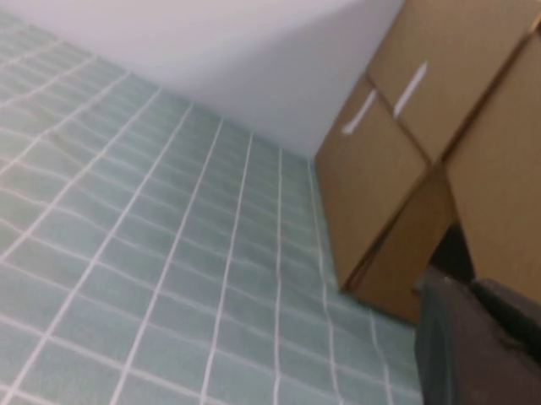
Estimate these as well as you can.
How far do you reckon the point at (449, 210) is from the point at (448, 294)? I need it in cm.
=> The point at (449, 210) and the point at (448, 294) are 35.0 cm apart.
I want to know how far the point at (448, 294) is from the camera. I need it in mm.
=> The point at (448, 294) appears at a camera distance of 107 mm.
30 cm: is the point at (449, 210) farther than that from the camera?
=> Yes
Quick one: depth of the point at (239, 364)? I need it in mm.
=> From the viewpoint of this photo, the point at (239, 364) is 344 mm away.
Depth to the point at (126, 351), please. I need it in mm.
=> Measured from the camera, the point at (126, 351) is 310 mm away.
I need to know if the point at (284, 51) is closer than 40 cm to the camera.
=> No
